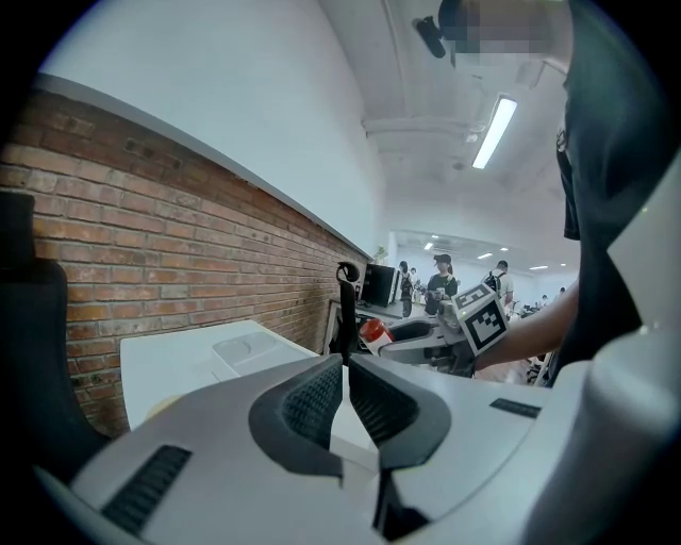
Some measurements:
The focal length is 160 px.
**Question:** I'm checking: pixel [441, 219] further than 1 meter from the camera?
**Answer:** Yes

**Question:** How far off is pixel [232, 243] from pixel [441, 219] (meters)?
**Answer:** ~3.42 meters

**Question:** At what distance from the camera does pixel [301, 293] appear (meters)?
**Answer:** ~1.28 meters

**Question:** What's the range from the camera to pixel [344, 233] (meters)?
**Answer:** ~1.54 meters

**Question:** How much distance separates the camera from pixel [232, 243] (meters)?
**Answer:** ~0.67 meters

